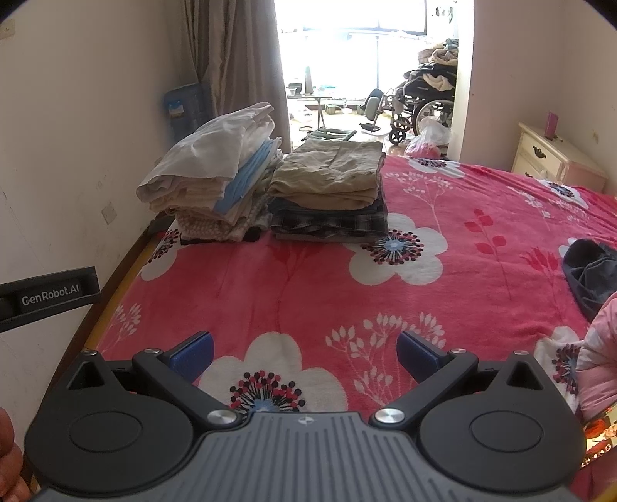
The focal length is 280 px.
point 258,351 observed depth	17.5 in
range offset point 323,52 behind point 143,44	55.2 in
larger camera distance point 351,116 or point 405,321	point 351,116
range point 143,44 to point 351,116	82.8 in
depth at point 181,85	57.3 in
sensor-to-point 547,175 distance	41.0 in
